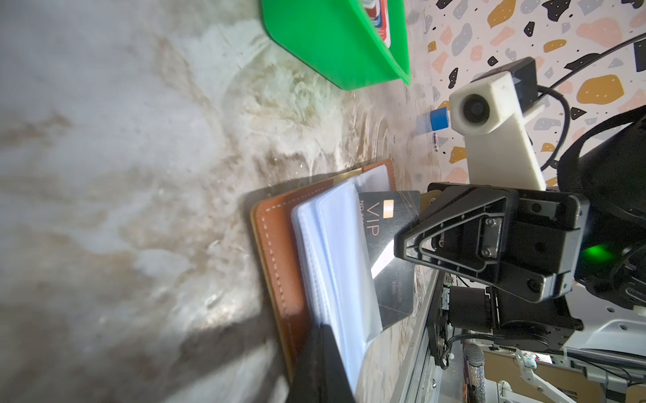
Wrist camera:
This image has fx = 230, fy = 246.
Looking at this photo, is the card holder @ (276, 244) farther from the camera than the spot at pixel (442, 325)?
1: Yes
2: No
2: No
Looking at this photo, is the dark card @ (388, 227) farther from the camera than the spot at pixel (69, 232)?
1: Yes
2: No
1: Yes
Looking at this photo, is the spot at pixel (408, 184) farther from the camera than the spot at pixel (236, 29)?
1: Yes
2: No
1: Yes
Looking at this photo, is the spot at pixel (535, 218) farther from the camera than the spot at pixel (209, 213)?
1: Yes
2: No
1: Yes
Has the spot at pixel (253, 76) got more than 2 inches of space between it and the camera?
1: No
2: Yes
2: Yes
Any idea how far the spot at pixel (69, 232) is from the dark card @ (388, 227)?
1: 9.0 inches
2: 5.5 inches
2: 5.5 inches
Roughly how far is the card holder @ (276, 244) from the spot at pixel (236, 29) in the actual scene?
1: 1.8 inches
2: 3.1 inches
2: 3.1 inches
